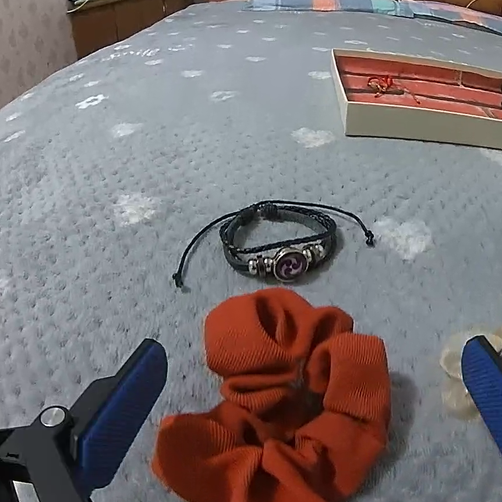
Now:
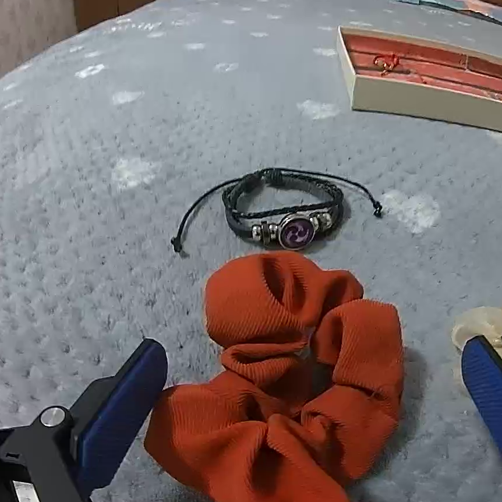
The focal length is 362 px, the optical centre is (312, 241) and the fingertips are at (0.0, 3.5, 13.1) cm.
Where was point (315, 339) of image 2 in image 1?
[306, 370]
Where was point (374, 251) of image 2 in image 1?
[366, 281]
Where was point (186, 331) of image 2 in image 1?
[189, 362]
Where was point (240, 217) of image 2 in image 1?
[237, 252]
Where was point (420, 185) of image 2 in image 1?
[413, 210]
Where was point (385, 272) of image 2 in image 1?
[376, 300]
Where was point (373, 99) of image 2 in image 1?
[366, 125]
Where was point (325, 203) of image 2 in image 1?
[318, 235]
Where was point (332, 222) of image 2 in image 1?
[325, 253]
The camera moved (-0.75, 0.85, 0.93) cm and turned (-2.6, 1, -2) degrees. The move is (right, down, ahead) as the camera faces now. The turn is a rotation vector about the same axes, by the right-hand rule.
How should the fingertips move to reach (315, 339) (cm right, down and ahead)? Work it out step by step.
Match in image 1: (306, 370)
Lens distortion: too large to triangulate
Depth ≈ 11.6 cm
Right of the camera = (x - centre x) * depth / focal length = (315 - 312) * 11.6 / 362 = 0.1 cm
Down from the camera = (y - centre y) * depth / focal length = (339 - 241) * 11.6 / 362 = 3.1 cm
Offset = (right, down, depth) - fingertips = (0.1, 3.1, 11.6) - (0.0, 3.5, 13.1) = (0.1, -0.4, -1.5) cm
Between the fingers? yes
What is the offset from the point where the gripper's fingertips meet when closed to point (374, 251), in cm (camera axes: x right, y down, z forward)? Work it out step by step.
Match in image 1: (366, 281)
Lens distortion: small
Corrected for the turn = (366, 281) rotated by (2.6, -1, 2) degrees = (358, 266)
Disparity in x = 358 - 374 = -16 px
Pixels from centre = 358 - 312 = 46 px
Depth = (focal length * move right - pixels from centre * move ahead) / disparity = (362 * (-0.75) - 46 * 0.93) / (-16) = (-271.5 - 42.78) / (-16) = -314.28 / (-16) = 19.6 cm
Right of the camera = (x - centre x) * depth / focal length = (374 - 312) * 19.6 / 362 = 3.4 cm
Down from the camera = (y - centre y) * depth / focal length = (251 - 241) * 19.6 / 362 = 0.5 cm
Offset = (right, down, depth) - fingertips = (3.4, 0.5, 19.6) - (0.0, 3.5, 13.1) = (3.4, -3.0, 6.5) cm
Between the fingers? no
